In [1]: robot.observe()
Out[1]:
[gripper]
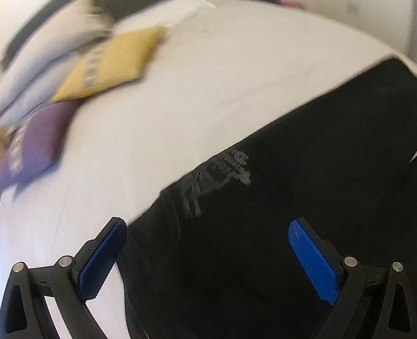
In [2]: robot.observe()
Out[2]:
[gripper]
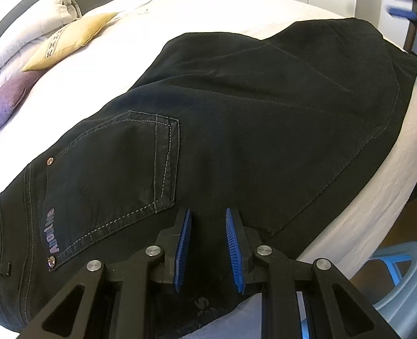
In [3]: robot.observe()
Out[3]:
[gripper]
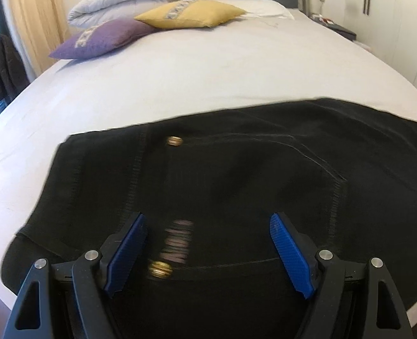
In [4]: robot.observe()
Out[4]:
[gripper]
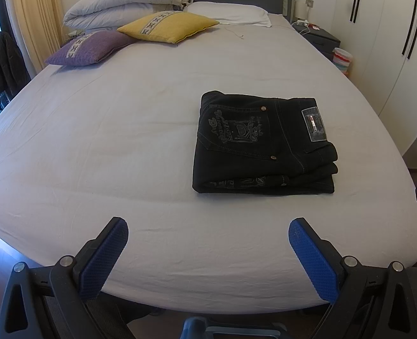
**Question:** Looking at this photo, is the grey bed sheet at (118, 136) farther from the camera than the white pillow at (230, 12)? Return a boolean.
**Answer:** False

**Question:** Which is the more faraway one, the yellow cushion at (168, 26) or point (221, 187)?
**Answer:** The yellow cushion at (168, 26)

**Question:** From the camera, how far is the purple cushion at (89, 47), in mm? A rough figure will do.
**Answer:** 717 mm

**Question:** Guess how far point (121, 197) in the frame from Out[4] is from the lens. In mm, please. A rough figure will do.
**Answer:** 320 mm

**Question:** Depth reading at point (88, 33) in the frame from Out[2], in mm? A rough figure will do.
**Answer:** 523 mm

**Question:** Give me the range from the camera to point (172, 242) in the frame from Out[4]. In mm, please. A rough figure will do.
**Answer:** 272 mm

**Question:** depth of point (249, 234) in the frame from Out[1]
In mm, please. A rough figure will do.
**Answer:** 213 mm

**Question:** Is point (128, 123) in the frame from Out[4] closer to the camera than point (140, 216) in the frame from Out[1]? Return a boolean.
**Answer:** False

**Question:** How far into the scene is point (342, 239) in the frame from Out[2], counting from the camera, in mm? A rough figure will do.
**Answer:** 111 mm

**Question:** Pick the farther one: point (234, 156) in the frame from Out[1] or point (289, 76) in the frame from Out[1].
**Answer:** Point (289, 76) in the frame from Out[1]

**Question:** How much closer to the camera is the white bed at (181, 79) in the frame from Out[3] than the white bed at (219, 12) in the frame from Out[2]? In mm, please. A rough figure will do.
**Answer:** 77 mm

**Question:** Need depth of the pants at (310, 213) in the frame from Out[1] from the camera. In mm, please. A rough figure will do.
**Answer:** 209 mm

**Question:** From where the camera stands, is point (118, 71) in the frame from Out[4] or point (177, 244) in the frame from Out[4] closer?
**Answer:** Point (177, 244) in the frame from Out[4]

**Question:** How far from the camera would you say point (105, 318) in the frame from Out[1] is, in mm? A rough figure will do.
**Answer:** 208 mm

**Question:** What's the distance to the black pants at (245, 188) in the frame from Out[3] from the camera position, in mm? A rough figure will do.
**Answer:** 148 mm

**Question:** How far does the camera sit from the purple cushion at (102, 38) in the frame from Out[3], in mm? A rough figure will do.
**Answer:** 586 mm

